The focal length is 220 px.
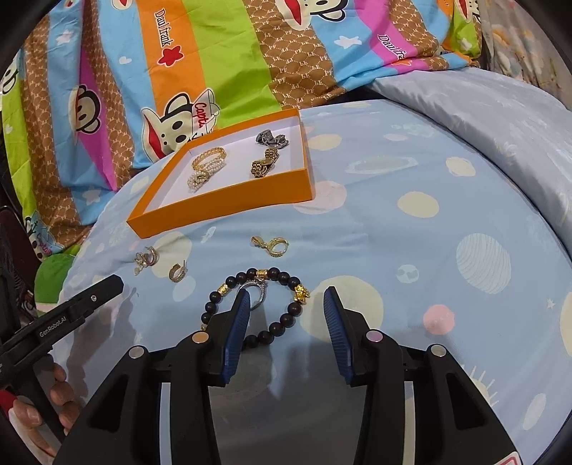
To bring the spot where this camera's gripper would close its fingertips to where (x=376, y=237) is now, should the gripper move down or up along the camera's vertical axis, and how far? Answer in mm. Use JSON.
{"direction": "up", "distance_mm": 39}

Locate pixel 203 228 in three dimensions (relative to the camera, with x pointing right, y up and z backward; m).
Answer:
(-0.078, 0.011, -0.196)

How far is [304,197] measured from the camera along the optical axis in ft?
0.61

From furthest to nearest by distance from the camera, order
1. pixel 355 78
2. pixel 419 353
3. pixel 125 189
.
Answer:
pixel 125 189 > pixel 355 78 > pixel 419 353

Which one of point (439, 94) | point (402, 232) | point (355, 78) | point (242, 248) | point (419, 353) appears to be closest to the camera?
point (419, 353)

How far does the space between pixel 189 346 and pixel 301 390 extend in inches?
2.47

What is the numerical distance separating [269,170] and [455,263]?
0.20 metres

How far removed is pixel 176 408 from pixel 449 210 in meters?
0.20

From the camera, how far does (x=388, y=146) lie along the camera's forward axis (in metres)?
0.22

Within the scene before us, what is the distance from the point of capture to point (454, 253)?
0.381 feet

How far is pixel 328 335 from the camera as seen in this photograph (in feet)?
0.36

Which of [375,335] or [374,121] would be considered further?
[374,121]

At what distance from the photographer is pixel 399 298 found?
0.367ft

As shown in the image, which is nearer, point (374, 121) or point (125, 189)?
point (374, 121)

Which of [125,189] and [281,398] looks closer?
[281,398]

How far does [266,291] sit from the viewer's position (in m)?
0.14

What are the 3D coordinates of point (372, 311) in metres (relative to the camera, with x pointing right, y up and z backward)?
(0.047, -0.039, -0.112)

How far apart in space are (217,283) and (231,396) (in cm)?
8.2

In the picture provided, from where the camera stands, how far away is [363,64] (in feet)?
1.16

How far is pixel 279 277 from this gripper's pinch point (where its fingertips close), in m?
0.02

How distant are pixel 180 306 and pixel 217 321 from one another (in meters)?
0.08

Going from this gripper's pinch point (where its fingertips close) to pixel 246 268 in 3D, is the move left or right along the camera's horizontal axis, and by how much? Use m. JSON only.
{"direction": "left", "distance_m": 0.031}

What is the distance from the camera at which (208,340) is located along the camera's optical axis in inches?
2.91

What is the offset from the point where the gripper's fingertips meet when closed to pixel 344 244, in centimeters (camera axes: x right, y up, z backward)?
(3.8, 3.4, -1.9)

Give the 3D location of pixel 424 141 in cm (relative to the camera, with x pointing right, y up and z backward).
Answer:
(16.4, 12.0, -20.9)

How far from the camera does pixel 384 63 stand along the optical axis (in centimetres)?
34.6
